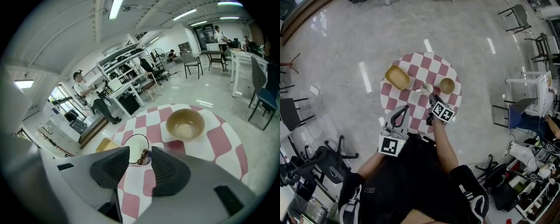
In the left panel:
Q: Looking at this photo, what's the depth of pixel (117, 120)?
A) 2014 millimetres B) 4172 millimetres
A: A
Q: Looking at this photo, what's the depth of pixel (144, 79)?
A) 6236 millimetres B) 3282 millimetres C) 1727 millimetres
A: B
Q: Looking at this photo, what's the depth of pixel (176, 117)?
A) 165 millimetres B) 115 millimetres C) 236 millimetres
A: C
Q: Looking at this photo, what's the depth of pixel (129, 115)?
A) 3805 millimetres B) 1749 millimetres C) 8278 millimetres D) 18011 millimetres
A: B
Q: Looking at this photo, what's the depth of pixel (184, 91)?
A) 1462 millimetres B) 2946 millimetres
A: A
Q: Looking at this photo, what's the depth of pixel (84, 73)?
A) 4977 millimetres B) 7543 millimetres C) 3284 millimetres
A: A
